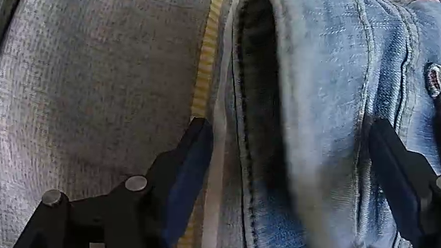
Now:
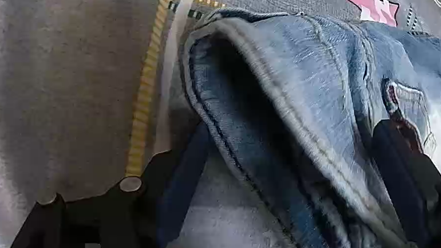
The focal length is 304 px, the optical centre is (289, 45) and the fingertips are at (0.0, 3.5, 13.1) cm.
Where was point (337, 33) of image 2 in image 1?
[379, 15]
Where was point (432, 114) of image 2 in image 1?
out of view
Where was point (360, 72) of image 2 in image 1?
[398, 57]
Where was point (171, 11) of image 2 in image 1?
out of view
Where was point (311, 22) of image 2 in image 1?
out of view
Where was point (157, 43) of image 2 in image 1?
[214, 28]
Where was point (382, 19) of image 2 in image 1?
[428, 0]
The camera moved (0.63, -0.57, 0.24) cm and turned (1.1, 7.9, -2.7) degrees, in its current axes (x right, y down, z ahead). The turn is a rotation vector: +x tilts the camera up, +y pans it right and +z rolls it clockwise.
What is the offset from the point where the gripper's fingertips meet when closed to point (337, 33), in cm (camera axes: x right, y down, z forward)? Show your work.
In image 1: (379, 15)
Lens distortion: too large to triangulate
Depth by eye ~ 13.1 cm
Right of the camera = (x - centre x) * depth / focal length = (337 - 289) * 13.1 / 304 = 2.1 cm
Down from the camera = (y - centre y) * depth / focal length = (33 - 45) * 13.1 / 304 = -0.5 cm
From the fingertips = (right, down, depth) - fingertips = (2.1, -0.5, 13.1) - (0.0, 3.5, 13.1) = (2.1, -4.0, 0.0) cm
Between the fingers? no
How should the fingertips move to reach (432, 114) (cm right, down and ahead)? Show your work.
In image 1: out of view, so can't triangulate
Depth by eye ~ 24.0 cm
Right of the camera ~ 12.5 cm
Down from the camera ~ 6.0 cm
From the fingertips = (right, down, depth) - fingertips = (12.5, 6.0, 24.0) - (0.0, 3.5, 13.1) = (12.5, 2.5, 10.9) cm
Between the fingers? no
